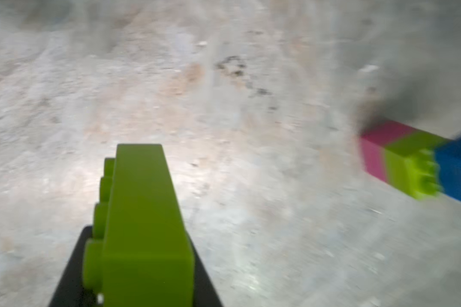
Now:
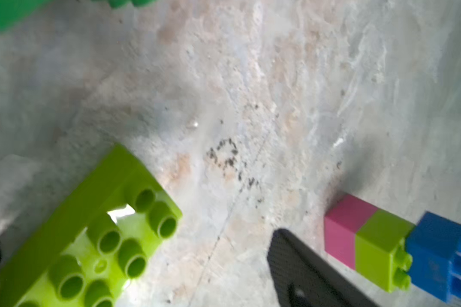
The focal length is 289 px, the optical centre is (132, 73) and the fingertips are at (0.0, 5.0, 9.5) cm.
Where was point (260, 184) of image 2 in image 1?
[272, 95]
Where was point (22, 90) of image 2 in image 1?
[93, 21]
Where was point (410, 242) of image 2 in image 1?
[439, 153]
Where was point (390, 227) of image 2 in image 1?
[419, 141]
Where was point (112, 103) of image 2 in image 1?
[142, 29]
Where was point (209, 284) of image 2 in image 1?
[229, 163]
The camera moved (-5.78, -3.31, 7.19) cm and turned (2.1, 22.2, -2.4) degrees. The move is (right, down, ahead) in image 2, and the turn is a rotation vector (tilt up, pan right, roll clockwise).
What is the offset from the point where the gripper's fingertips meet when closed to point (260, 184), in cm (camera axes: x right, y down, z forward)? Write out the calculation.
In image 1: (272, 95)
Lens distortion: small
Corrected for the turn = (272, 95) rotated by (-2.1, -22.2, 2.4) degrees = (150, 106)
Disparity in x = 150 − 260 = -110 px
Pixels from centre = 150 − 132 = 18 px
Depth = (focal length × move right − pixels from centre × move ahead) / disparity = (289 × (-5.78) − 18 × 7.19) / (-110) = (-1670.42 − 129.42) / (-110) = -1799.84 / (-110) = 16.4 cm
Right of the camera ≈ 7.3 cm
Down from the camera ≈ 5.9 cm
Offset = (right, down, depth) − fingertips = (7.3, 5.9, 16.4) − (0.0, 5.0, 9.5) = (7.3, 0.9, 6.9) cm
Is that point where the fingertips would close? no
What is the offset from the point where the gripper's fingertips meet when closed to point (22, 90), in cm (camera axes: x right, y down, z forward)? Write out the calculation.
In image 1: (93, 21)
Lens distortion: small, but non-square pixels can throw off triangulation
Depth by eye ≈ 9.4 cm
Right of the camera = (x − centre x) × depth / focal length = (22 − 132) × 9.4 / 289 = -3.6 cm
Down from the camera = (y − centre y) × depth / focal length = (90 − 73) × 9.4 / 289 = 0.6 cm
Offset = (right, down, depth) − fingertips = (-3.6, 0.6, 9.4) − (0.0, 5.0, 9.5) = (-3.6, -4.4, -0.1) cm
Is that point where the fingertips would close? no
